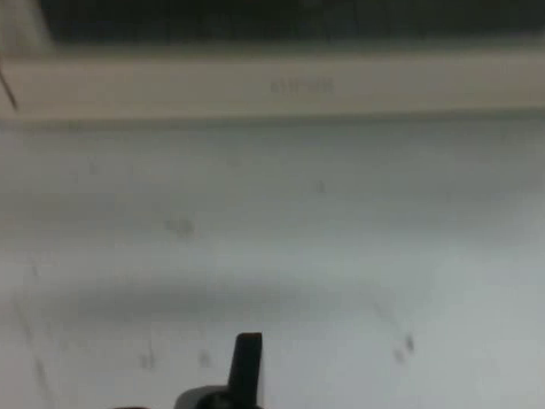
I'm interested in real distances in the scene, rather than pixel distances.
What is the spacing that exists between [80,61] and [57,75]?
0.016 metres

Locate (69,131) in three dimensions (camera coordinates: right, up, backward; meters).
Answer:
(-0.127, 0.045, -0.444)

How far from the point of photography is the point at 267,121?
451 mm

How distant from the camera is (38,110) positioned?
424mm

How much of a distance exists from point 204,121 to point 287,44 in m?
0.078

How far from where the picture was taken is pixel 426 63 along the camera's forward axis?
412mm

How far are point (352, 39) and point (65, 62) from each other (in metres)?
0.163

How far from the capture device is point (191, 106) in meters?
0.429

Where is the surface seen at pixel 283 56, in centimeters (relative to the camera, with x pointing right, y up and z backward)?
(0.7, 8.5, -40.6)

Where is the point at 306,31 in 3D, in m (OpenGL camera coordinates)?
(0.020, 0.100, -0.407)

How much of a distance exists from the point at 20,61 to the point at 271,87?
14.1 cm

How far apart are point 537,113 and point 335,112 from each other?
0.433 feet

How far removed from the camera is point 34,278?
38.5 centimetres

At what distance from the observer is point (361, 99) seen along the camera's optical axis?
434mm

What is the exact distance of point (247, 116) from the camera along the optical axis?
0.437m

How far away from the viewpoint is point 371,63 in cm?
41.0

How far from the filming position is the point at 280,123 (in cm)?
45.1
